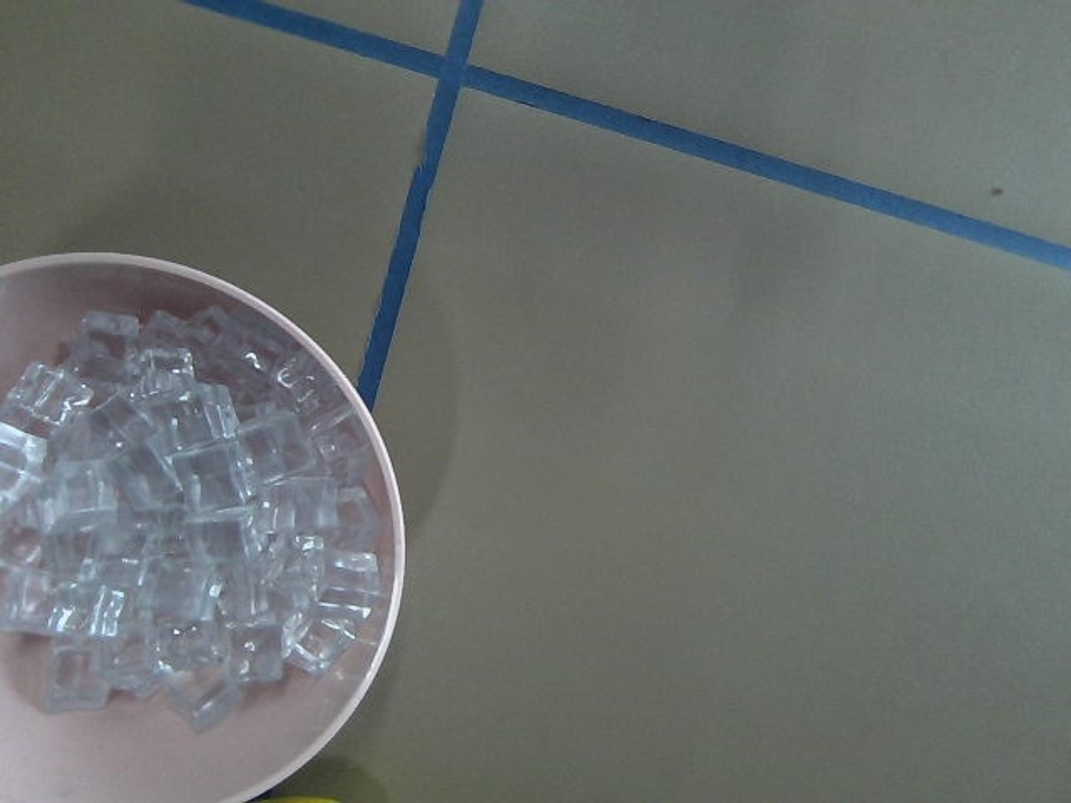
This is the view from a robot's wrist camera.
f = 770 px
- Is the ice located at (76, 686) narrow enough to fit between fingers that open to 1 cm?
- no
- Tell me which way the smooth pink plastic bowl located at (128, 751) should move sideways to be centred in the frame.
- right
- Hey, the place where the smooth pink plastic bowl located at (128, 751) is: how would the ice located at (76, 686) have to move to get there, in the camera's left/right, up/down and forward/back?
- right 2.4 cm / down 2.4 cm / back 0.5 cm
